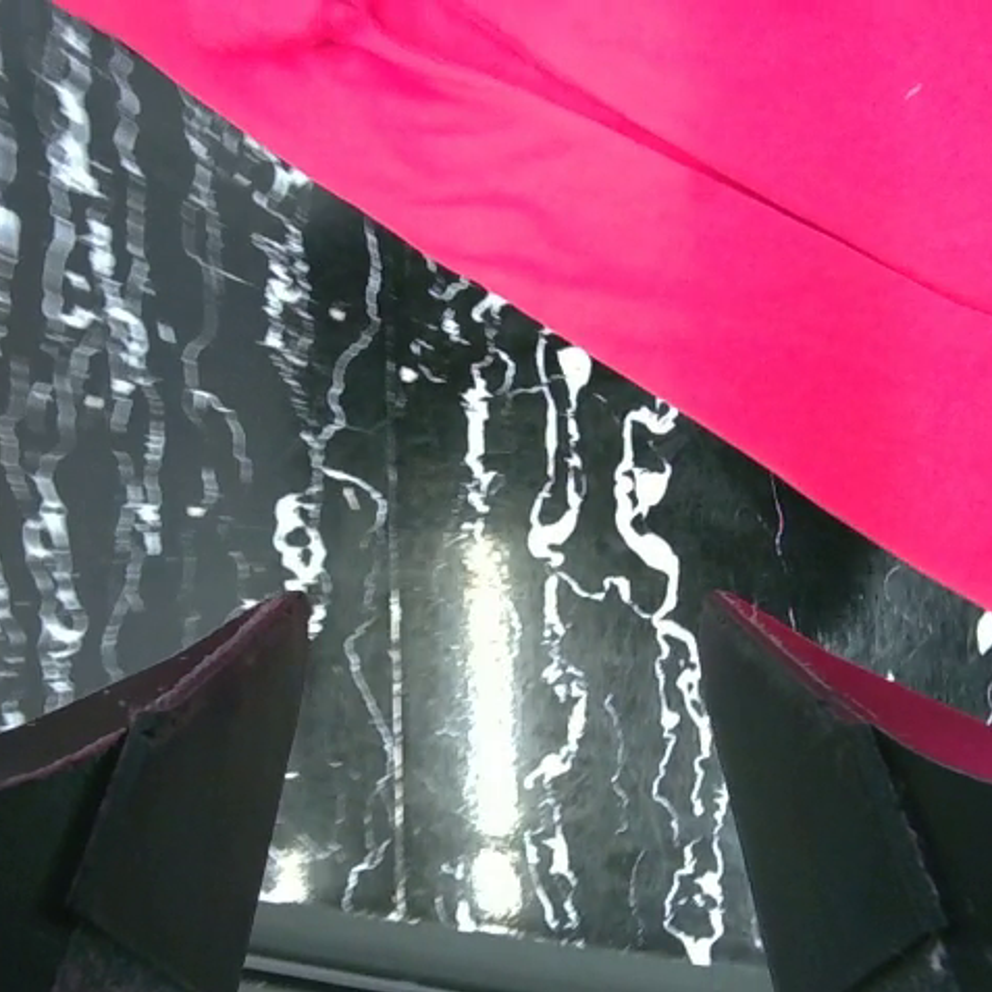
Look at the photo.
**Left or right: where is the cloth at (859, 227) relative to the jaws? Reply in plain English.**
In the photo, the cloth at (859, 227) is found to the right of the gripper.

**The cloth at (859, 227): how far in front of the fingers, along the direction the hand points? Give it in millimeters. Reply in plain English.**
For the fingertips to be even with the cloth at (859, 227), the arm must advance 203 millimeters.

